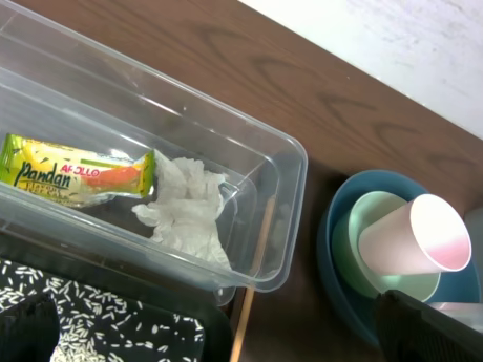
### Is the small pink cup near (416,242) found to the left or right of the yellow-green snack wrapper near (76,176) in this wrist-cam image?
right

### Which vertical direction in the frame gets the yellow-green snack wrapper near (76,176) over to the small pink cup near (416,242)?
down

